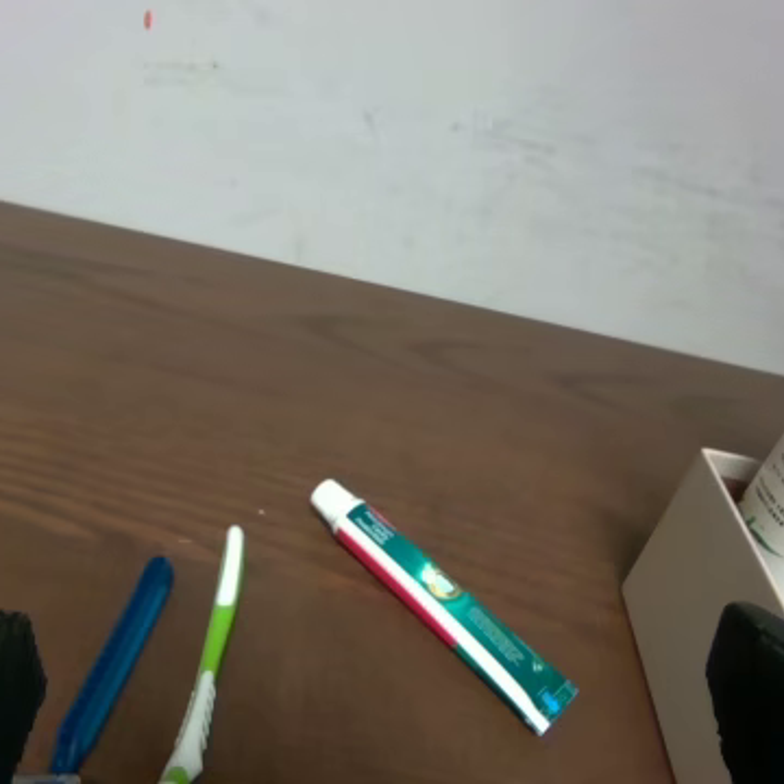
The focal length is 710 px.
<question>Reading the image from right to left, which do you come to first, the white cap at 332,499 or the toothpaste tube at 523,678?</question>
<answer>the toothpaste tube</answer>
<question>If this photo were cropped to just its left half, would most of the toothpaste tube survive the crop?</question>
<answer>no</answer>
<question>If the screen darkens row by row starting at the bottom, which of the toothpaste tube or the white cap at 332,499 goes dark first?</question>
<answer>the toothpaste tube</answer>
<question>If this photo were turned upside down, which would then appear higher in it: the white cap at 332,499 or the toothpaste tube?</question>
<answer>the toothpaste tube</answer>
